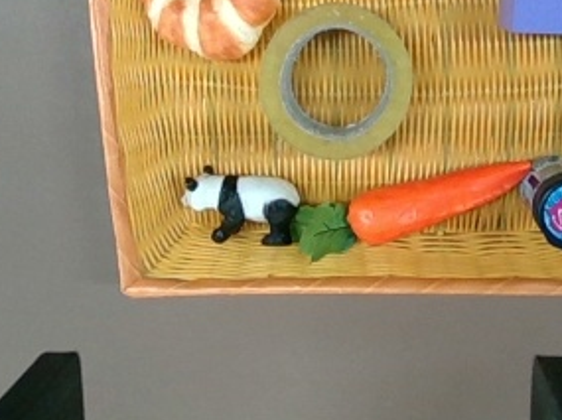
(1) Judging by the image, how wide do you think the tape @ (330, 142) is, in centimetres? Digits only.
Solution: 11.0
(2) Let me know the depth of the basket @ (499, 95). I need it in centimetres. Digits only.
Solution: 58.8
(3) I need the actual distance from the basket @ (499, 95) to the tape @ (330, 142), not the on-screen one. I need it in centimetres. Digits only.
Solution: 13.7
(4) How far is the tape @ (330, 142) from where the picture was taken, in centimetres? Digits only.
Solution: 55.7
